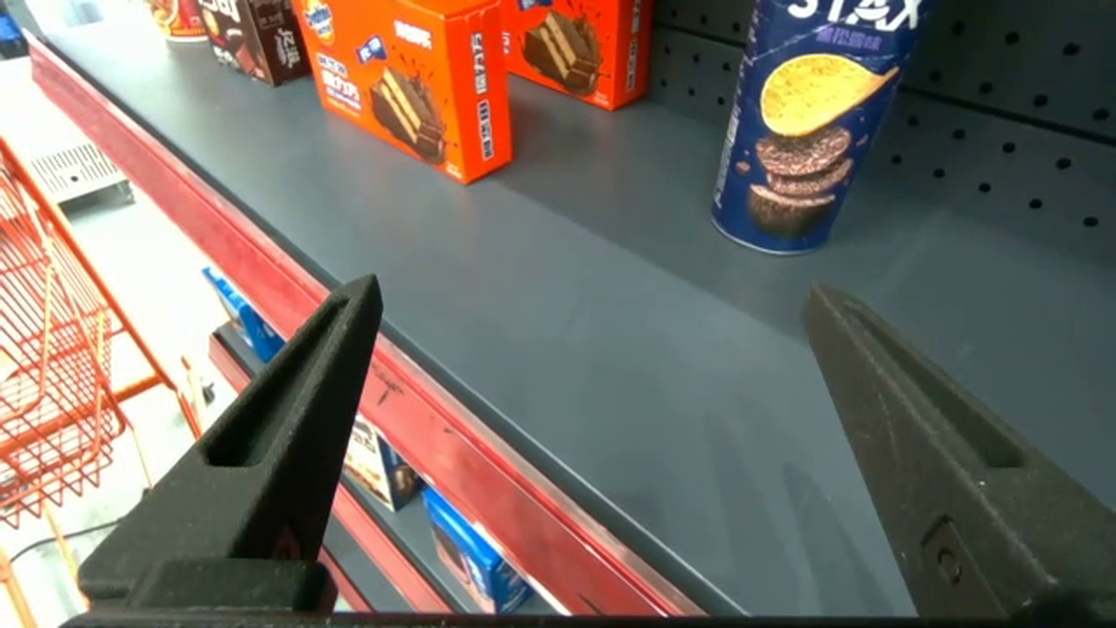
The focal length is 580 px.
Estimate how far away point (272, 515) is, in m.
0.077
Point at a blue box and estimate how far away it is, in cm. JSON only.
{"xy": [497, 587], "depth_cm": 53.7}
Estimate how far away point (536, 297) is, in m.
0.315
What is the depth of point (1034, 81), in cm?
32.3
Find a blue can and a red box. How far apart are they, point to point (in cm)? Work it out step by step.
Blue can: at (827, 51), depth ≈ 26.2 cm
Red box: at (405, 53), depth ≈ 35.5 cm
Gap across the image ≈ 22.1 cm
Depth gap = 35.5 - 26.2 = 9.3 cm
Straight-line distance = sqrt(gap across the image^2 + depth gap^2) = sqrt(22.1^2 + 9.3^2) = 24.0 cm
